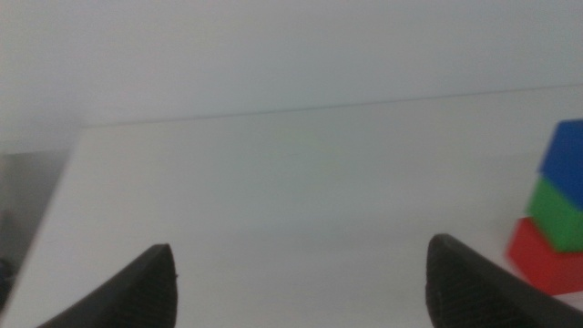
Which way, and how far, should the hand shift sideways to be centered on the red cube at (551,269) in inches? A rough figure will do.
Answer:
Right: 8 inches
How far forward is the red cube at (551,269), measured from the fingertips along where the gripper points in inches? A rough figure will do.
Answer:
7 inches
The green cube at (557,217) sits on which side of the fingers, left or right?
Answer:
Right
